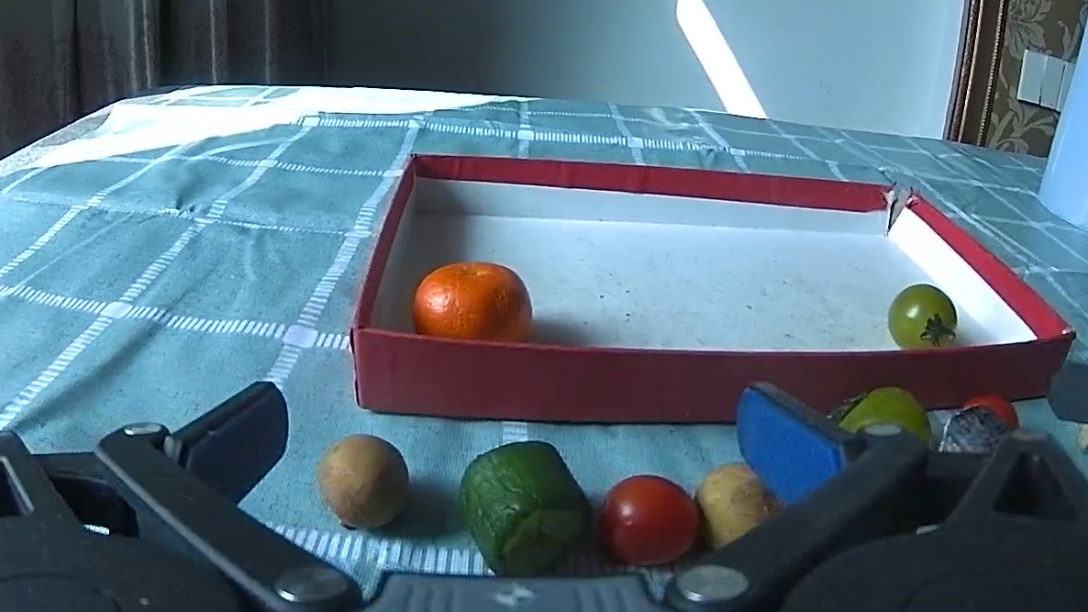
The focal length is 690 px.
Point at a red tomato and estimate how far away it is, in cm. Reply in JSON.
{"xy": [648, 517], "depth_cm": 16.8}
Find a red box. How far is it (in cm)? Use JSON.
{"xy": [708, 260], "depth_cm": 35.4}
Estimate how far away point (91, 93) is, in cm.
79.2
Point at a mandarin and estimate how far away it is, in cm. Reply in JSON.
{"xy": [479, 301], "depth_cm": 24.1}
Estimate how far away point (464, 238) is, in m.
0.36
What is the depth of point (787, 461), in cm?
11.3
